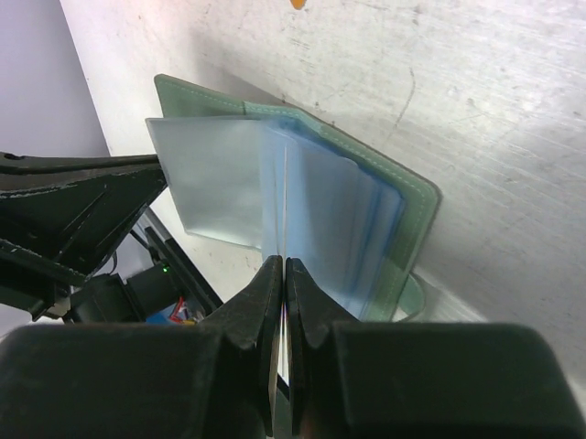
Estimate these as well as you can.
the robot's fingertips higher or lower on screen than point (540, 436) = higher
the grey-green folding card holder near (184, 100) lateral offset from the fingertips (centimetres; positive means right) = -5.3
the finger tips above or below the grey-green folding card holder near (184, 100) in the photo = below
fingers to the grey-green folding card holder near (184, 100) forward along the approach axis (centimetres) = 8.7
